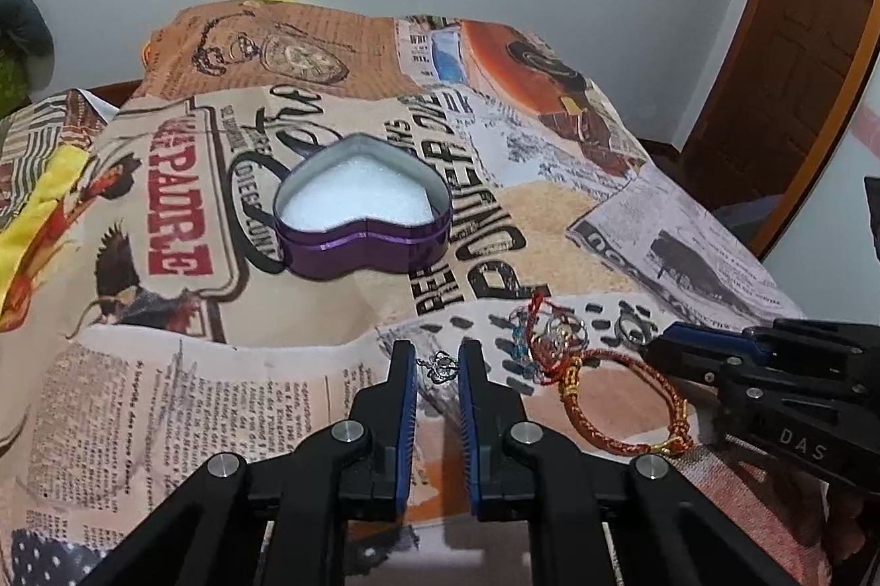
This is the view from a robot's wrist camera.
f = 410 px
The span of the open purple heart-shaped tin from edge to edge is 101 mm.
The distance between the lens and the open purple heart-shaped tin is 207 mm.
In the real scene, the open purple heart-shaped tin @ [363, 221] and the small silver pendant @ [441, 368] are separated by 88 mm, point to point.
